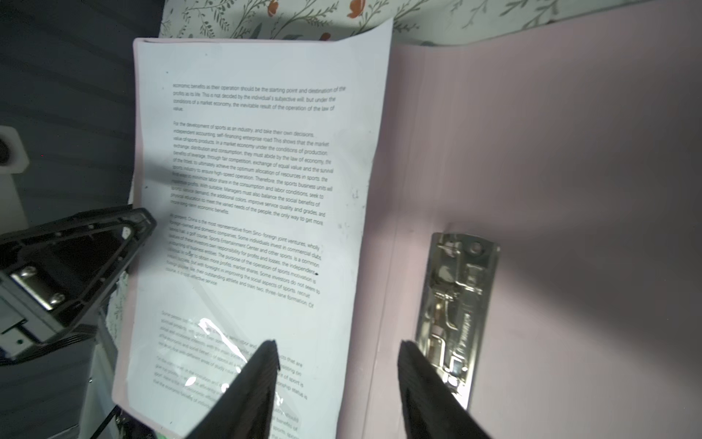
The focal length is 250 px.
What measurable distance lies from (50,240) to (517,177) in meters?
0.272

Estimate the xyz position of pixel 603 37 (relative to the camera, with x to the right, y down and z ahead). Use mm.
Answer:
(121, -75, 112)

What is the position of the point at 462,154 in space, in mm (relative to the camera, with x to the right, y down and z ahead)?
(71, -32, 141)

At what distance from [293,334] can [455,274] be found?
0.113 meters

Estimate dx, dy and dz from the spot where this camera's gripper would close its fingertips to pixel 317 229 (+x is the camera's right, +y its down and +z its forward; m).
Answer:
(-0.014, -0.041, 0.071)

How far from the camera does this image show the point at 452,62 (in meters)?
0.148

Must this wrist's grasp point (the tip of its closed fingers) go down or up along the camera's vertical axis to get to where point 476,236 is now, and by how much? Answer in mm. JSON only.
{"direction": "up", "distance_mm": 39}

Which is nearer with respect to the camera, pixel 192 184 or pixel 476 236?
pixel 476 236

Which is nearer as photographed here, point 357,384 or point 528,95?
point 528,95

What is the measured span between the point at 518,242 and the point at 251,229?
0.548ft

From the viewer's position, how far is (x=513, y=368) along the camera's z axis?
0.123 meters

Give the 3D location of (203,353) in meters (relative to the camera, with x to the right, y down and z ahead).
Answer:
(-0.112, 0.108, 0.203)

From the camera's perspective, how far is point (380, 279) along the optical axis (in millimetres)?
162

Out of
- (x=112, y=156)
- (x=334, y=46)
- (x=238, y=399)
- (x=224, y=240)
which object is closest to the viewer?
(x=238, y=399)

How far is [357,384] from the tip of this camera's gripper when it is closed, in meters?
0.097

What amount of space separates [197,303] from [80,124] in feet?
1.353

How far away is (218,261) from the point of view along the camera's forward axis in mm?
196

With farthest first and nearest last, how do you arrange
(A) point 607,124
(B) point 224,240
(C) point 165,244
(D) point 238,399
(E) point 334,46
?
(C) point 165,244, (B) point 224,240, (E) point 334,46, (A) point 607,124, (D) point 238,399

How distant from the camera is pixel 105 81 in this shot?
40.3 centimetres

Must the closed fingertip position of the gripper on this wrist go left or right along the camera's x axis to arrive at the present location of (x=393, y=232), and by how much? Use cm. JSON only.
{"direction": "right", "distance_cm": 3.6}

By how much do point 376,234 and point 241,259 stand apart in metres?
0.103

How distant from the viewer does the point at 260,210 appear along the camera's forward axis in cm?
18.1

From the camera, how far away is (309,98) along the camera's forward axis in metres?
0.168

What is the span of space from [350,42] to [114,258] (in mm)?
208

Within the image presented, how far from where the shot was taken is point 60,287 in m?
0.153

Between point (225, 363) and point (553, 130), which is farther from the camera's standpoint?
point (225, 363)

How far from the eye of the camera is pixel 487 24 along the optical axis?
14.0 centimetres
